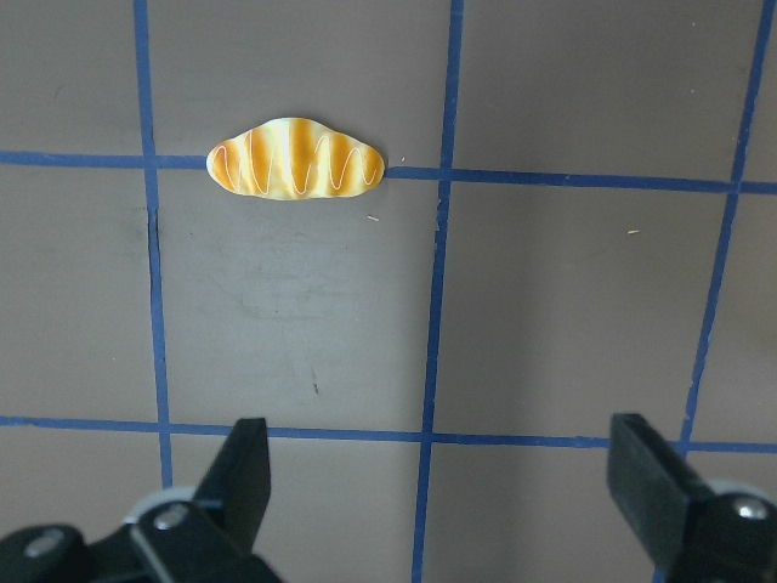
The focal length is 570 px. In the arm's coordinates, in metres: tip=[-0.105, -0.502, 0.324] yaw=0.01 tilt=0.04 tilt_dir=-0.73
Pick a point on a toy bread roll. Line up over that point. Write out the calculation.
Toy bread roll: at (295, 159)
Where the gripper would land: (409, 247)
Offset right in the image ≈ -0.084 m
Offset up in the image ≈ 0.074 m
Image right, in the arm's axes = (cos(yaw), sin(yaw)) = (cos(0.01), sin(0.01)) = (1.000, 0.010)
Image up, in the arm's axes = (-sin(yaw), cos(yaw)) = (-0.010, 1.000)
Move = offset right × image right + offset up × image up = -0.084 × (1.000, 0.010) + 0.074 × (-0.010, 1.000) = (-0.085, 0.073) m
Target = tip + move = (-0.105, -0.502) + (-0.085, 0.073) = (-0.190, -0.429) m
Distance to move = √((-0.085)² + 0.073²) = 0.112 m
Lined up to begin with (within 0.02 m)? 0.112 ≥ 0.02, so no
